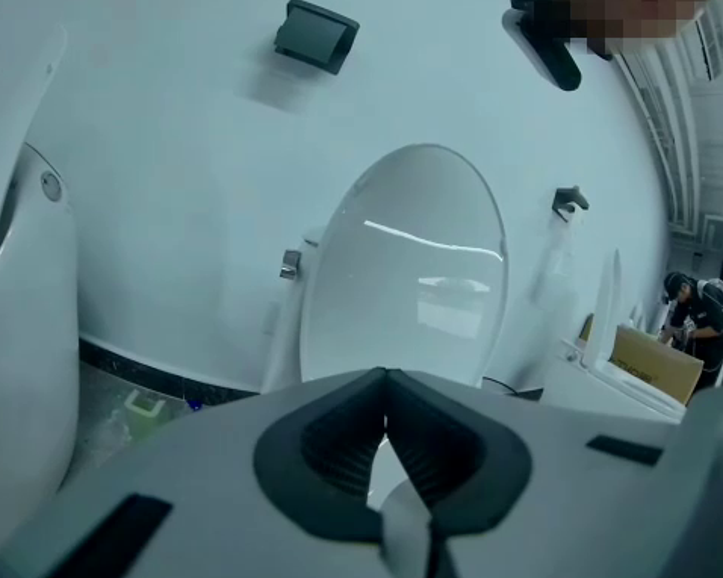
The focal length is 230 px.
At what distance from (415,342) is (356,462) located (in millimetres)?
273

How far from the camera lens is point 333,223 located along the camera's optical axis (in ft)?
0.901

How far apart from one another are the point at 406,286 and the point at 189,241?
513 mm

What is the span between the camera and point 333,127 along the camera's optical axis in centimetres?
47.4

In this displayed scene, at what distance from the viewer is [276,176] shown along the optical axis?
18.95 inches

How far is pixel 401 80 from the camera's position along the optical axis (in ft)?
1.519

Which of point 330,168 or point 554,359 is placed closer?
point 330,168

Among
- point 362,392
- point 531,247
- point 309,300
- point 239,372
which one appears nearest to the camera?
point 362,392

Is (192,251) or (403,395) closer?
(403,395)

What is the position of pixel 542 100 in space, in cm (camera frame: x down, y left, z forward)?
(-75.3, -73.3, 57.3)

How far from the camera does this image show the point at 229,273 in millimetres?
524

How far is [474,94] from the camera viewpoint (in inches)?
20.32

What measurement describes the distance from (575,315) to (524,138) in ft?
3.684

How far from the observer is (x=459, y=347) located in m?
0.371

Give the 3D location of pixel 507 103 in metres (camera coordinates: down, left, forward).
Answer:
(-0.643, -0.508, 0.549)

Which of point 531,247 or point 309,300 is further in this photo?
point 531,247

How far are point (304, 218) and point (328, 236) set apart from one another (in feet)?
0.959

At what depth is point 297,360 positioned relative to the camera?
284 millimetres

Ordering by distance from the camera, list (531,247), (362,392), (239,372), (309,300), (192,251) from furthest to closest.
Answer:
(531,247) > (239,372) > (192,251) > (309,300) > (362,392)

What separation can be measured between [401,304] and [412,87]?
0.600 m

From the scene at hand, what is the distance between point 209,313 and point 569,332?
69.81 inches

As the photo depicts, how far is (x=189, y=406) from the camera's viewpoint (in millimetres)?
562

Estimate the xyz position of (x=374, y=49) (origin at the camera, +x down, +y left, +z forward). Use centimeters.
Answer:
(-63.6, -2.2, 41.5)
